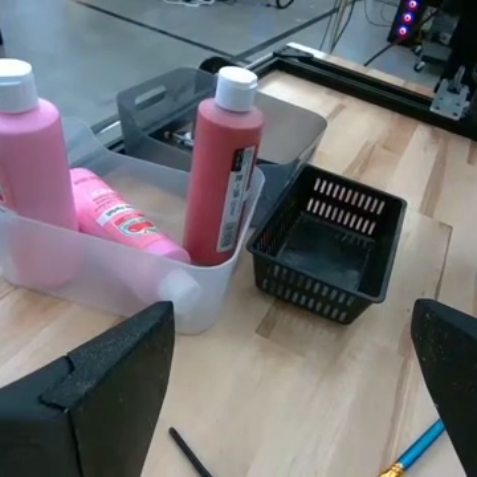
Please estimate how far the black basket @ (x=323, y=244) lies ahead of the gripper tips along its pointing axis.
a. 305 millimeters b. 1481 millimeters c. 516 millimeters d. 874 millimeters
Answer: a
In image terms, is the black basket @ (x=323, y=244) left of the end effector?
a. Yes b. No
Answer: b
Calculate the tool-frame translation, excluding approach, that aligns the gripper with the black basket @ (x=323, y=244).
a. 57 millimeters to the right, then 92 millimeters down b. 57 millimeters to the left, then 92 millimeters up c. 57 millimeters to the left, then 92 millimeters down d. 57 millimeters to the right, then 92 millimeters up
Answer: a
